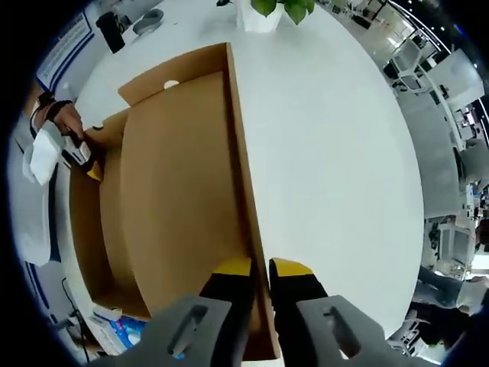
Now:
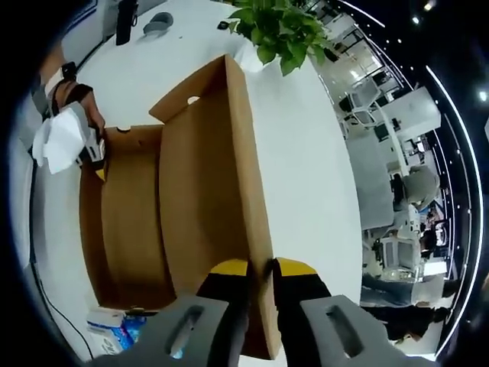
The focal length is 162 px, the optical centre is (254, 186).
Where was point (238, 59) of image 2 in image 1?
[239, 22]
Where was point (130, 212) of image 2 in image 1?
[119, 208]
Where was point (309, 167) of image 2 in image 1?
[356, 133]
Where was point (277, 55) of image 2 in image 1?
[279, 3]
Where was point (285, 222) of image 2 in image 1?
[323, 214]
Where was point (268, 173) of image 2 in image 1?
[295, 142]
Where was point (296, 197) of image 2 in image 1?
[340, 176]
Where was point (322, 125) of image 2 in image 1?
[366, 81]
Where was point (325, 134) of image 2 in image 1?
[372, 92]
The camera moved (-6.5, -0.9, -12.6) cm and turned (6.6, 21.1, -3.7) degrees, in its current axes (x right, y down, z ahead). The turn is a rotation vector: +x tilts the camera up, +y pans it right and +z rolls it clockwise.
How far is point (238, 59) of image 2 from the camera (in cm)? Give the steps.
In image 1: (239, 22)
Lens distortion: too large to triangulate
Depth by eye ≈ 44.9 cm
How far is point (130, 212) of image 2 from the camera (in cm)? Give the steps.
In image 1: (119, 208)
Lens distortion: too large to triangulate
Depth by eye ≈ 22.8 cm
